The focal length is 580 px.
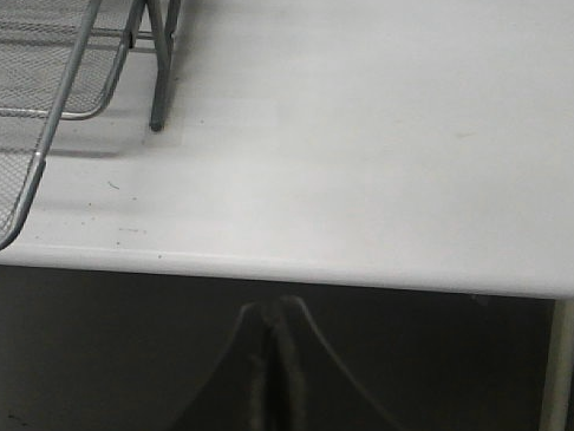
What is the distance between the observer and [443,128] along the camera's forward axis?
18.19 inches

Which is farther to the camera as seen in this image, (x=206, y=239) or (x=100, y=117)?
(x=100, y=117)

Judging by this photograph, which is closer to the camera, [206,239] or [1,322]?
[206,239]

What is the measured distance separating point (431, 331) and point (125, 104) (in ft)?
2.430

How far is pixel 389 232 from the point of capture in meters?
0.416

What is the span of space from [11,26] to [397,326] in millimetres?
775

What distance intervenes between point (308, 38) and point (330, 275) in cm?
22.7

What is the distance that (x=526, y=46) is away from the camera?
0.507 m

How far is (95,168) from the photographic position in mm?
440

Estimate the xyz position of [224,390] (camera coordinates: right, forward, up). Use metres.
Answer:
(-0.009, 0.081, -0.024)

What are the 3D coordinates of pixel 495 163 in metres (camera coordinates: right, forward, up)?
(0.157, 0.446, 0.040)

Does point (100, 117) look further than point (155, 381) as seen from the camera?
No

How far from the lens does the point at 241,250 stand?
40.7 centimetres

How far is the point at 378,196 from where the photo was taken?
43.0cm

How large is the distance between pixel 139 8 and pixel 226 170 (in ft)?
0.444

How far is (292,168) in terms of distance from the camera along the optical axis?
442mm

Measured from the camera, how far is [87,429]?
3.356 feet

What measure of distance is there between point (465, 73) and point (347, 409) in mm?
461

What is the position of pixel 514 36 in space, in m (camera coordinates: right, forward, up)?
(0.199, 0.514, 0.158)

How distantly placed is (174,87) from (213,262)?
0.541ft

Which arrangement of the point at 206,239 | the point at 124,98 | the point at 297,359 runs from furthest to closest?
1. the point at 124,98
2. the point at 206,239
3. the point at 297,359

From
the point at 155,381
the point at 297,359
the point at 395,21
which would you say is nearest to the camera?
the point at 297,359

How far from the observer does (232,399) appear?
0.260 ft
